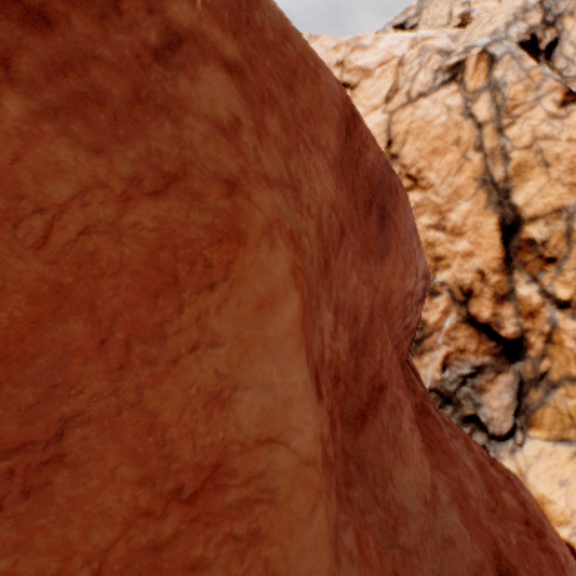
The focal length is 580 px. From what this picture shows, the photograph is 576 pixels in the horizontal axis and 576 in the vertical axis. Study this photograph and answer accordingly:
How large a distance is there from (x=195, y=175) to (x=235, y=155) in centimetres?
22

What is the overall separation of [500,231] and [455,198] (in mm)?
2152

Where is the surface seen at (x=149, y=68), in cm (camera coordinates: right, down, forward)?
(-39, -65, 182)

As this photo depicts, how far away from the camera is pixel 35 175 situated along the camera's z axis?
4.96 feet

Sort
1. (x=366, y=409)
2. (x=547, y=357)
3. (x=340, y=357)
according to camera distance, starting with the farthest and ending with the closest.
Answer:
(x=547, y=357)
(x=366, y=409)
(x=340, y=357)

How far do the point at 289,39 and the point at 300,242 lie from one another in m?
1.23

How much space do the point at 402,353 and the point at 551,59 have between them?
67.3 ft

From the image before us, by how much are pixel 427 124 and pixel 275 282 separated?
21043mm

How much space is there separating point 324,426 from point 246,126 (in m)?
1.23

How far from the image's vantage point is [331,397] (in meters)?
2.74

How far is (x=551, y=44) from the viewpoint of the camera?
20551 mm

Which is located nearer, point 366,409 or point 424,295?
point 366,409

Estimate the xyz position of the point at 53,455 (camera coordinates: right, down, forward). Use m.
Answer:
(-0.55, 0.40, 1.57)

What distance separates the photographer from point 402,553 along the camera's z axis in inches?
120

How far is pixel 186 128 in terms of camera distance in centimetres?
188

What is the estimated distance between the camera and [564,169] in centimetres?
1846

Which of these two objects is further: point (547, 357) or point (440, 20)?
point (440, 20)

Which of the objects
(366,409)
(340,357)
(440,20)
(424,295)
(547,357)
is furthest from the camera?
(440,20)

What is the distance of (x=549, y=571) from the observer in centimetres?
449

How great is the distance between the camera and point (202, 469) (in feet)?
6.03

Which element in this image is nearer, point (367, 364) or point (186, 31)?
point (186, 31)

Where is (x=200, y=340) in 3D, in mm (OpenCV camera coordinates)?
(-243, 155, 1828)

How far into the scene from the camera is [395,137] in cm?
2212
